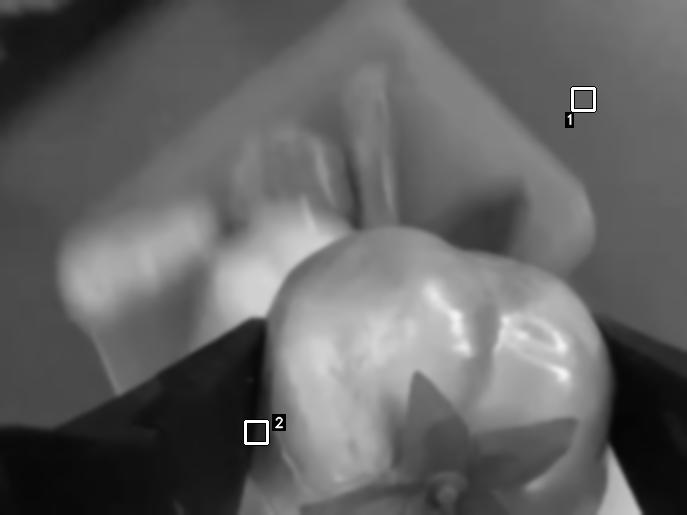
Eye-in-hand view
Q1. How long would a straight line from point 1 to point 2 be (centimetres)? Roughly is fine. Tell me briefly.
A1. Approximately 29 cm.

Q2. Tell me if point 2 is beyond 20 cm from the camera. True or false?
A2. False.

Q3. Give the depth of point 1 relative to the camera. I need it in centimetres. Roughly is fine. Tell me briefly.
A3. Roughly 28 cm.

